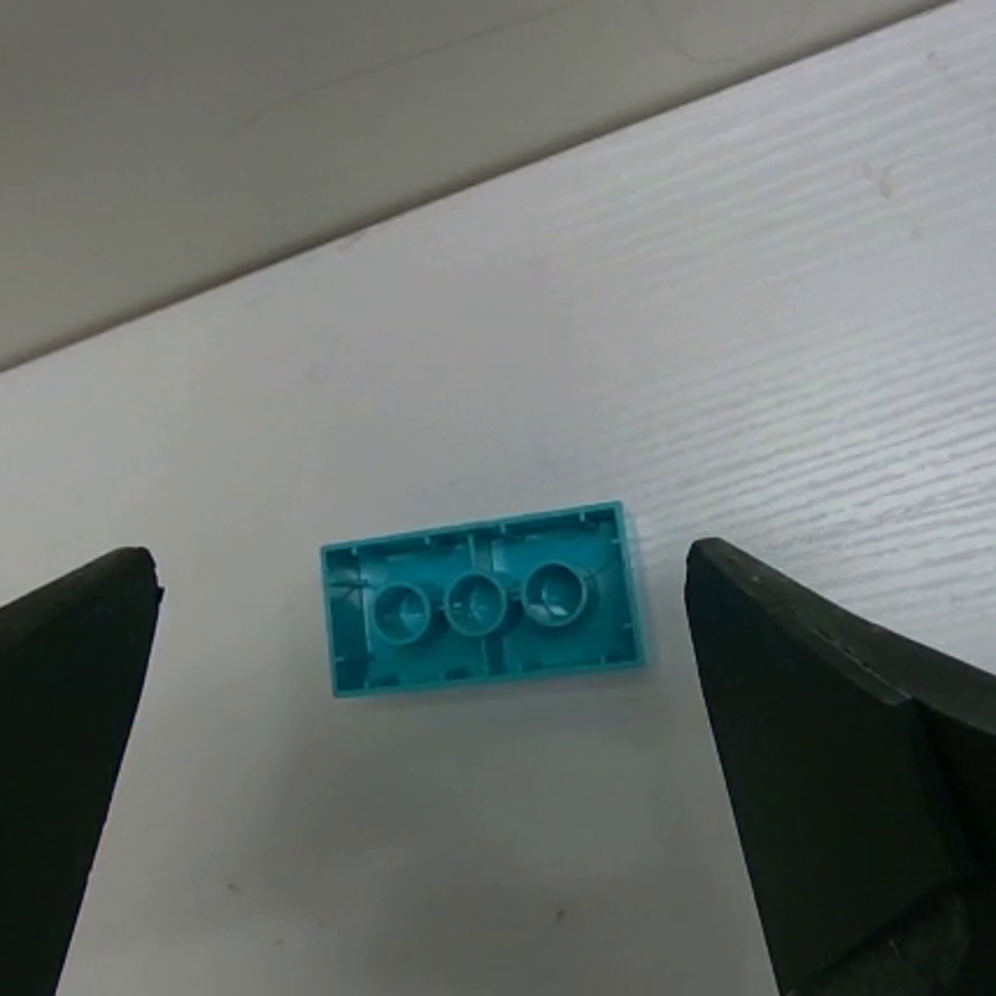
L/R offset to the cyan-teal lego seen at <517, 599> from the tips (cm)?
Right: 1.9 cm.
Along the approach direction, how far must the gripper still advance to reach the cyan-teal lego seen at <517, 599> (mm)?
19 mm.
